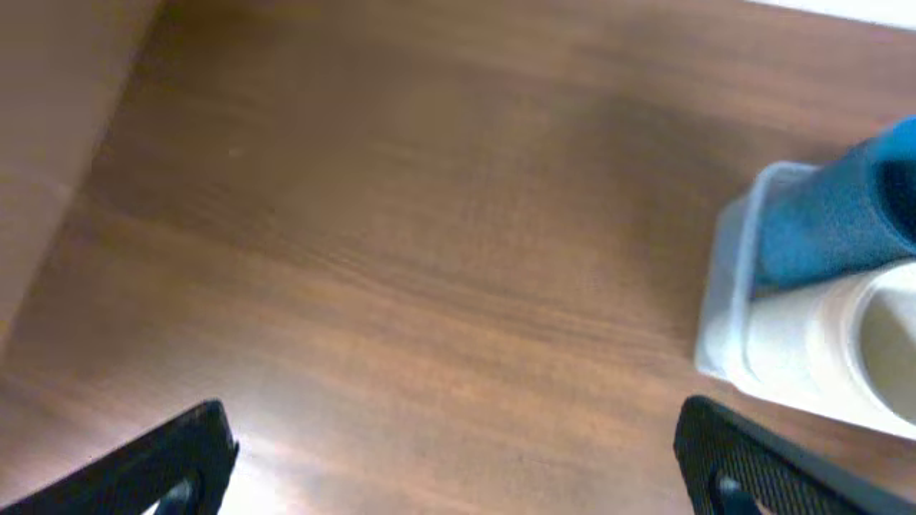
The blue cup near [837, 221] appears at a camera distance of 282 mm.
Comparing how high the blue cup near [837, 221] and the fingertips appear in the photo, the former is higher.
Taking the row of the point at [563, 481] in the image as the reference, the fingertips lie above it.
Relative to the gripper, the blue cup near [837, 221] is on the right.
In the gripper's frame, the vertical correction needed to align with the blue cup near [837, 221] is 31 mm down.
